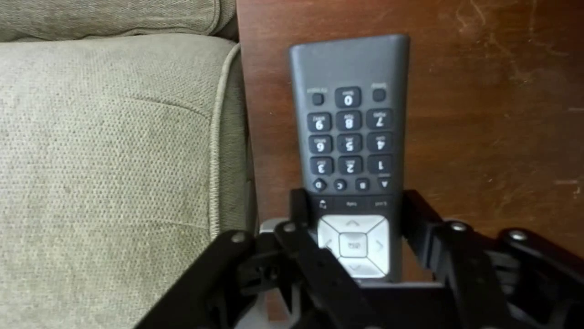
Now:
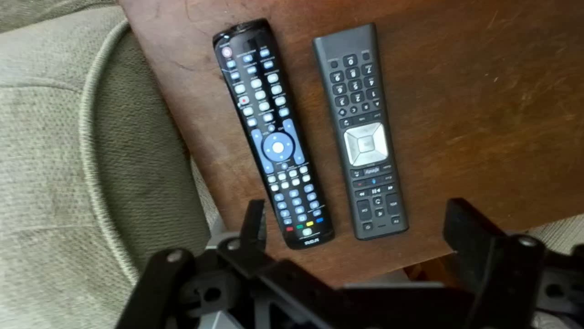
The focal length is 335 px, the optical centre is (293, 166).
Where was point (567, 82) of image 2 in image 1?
[534, 194]
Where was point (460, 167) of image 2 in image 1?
hidden
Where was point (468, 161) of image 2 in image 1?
hidden
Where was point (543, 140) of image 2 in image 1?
hidden
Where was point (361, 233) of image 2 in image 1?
hidden
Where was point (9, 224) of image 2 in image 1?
[146, 213]
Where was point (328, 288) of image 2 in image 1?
on the gripper
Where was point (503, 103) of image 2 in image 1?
[490, 198]
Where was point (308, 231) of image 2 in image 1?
hidden
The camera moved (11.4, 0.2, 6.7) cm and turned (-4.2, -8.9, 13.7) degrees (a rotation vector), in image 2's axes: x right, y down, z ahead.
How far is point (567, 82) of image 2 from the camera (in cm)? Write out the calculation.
Same point in image 1: (534, 194)
Lens distortion: small
Corrected for the turn = (534, 194) rotated by (4.2, 8.9, -13.7) degrees = (621, 99)
Shift in x = 621 - 567 = 54 px
Pixels from centre = 621 - 293 = 328 px
Depth = (focal length * move right - pixels from centre * move ahead) / shift = (335 * 11.4 - 328 * 6.7) / 54 = (3819 - 2197.6) / 54 = 1621.4 / 54 = 30.0 cm
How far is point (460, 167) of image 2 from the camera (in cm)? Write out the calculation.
Same point in image 1: hidden, so can't triangulate
Depth by eye ≈ 32.8 cm
